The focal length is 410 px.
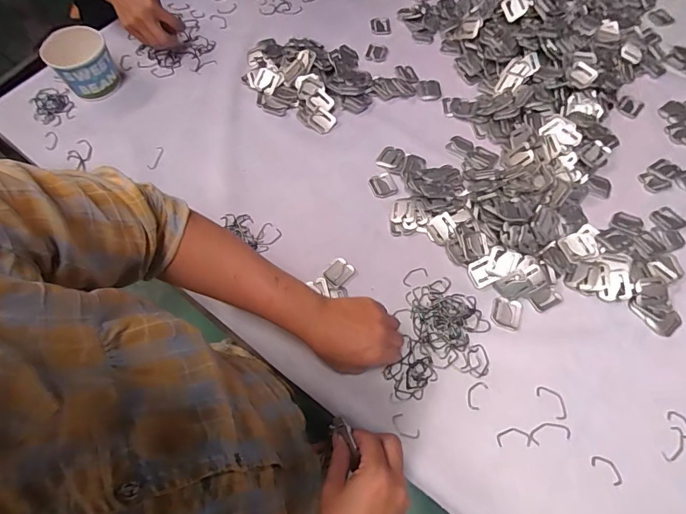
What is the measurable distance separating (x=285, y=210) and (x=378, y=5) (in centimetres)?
46.3

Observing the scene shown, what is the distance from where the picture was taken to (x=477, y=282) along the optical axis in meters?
0.547

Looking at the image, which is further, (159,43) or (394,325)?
(159,43)

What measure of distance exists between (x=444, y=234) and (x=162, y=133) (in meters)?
0.470

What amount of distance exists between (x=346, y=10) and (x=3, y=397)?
80.7 cm

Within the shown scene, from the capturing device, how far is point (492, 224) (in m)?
0.559

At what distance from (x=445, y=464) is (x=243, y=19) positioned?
2.617 feet

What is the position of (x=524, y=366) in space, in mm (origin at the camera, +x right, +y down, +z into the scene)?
(221, 133, 504)

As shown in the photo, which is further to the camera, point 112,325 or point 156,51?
point 156,51

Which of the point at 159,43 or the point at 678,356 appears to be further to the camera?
the point at 159,43

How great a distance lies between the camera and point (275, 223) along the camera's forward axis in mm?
593

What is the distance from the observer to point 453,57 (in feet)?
2.341

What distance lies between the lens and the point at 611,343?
50.8 centimetres

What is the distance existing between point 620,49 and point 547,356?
1.803ft

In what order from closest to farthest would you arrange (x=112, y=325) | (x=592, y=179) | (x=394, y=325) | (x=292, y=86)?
(x=112, y=325)
(x=394, y=325)
(x=592, y=179)
(x=292, y=86)

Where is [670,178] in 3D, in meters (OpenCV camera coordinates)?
(0.480, -0.115, 0.606)

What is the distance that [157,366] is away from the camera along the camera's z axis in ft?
0.914

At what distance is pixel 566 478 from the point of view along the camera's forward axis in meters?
0.455

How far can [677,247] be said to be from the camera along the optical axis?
1.850ft

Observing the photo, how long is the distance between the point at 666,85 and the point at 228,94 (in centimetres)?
72.1

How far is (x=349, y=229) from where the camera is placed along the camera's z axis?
1.939 ft

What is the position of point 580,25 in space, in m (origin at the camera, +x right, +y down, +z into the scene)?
(0.407, -0.397, 0.710)

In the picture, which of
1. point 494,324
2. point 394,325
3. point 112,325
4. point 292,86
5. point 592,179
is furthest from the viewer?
point 292,86
